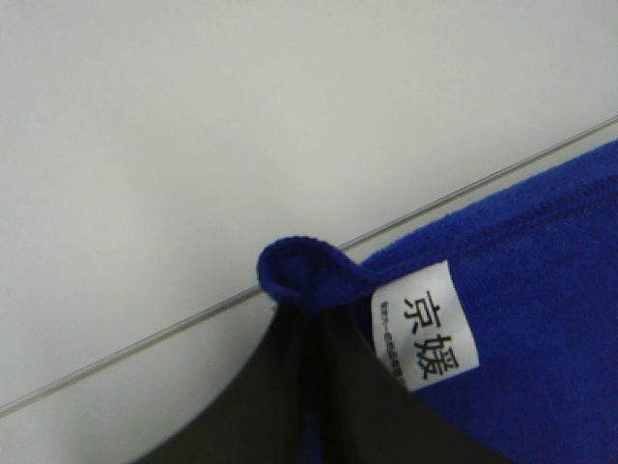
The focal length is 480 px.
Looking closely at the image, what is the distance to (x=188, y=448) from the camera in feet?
0.203

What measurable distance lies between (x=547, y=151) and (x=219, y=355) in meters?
0.194

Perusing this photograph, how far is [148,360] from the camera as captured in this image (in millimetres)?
194

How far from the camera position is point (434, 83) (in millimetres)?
278

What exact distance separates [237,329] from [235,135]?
0.106 meters

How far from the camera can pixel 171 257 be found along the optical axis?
0.218 m

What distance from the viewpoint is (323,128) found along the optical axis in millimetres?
260

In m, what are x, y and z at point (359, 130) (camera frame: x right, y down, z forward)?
(0.029, -0.044, 0.260)

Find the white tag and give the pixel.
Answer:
(427, 336)

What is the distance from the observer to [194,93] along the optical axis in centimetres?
27.1

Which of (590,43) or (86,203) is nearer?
(86,203)

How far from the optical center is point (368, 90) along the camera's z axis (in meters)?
0.275

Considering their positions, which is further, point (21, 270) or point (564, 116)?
point (564, 116)

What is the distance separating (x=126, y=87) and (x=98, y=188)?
2.69 inches

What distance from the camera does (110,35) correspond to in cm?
29.2

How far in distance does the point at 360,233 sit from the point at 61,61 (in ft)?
0.666

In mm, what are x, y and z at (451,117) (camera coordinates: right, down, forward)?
(80, -52, 265)

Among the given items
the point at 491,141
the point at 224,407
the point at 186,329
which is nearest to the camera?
the point at 224,407
